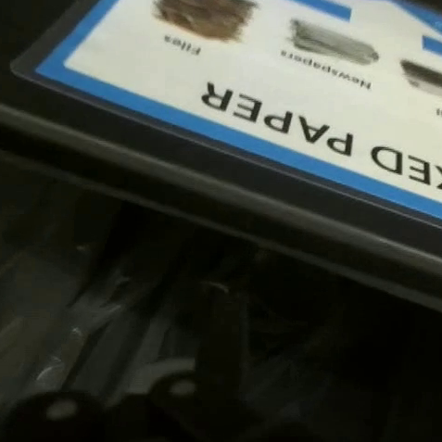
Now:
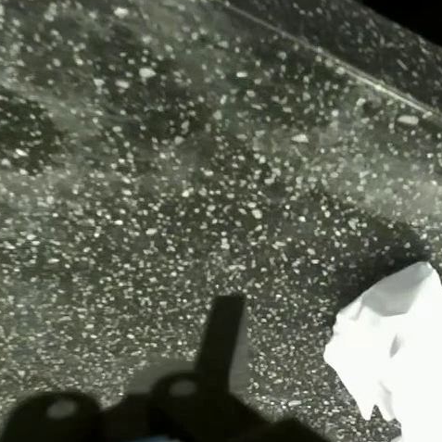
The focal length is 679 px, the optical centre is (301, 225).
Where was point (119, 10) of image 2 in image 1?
out of view
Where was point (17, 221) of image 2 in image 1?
out of view
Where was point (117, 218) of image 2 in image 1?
out of view
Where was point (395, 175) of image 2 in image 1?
out of view
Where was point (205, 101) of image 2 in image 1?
out of view
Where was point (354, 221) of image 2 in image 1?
out of view
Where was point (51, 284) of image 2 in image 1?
out of view
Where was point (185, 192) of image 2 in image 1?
out of view
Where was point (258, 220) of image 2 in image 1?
out of view
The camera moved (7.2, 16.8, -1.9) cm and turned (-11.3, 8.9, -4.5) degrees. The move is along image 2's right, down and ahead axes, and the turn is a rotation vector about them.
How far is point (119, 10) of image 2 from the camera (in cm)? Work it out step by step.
In image 1: out of view, so can't triangulate
Depth by eye ≈ 17.5 cm
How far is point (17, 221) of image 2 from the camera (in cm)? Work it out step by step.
In image 1: out of view, so can't triangulate
Depth by eye ≈ 24.2 cm
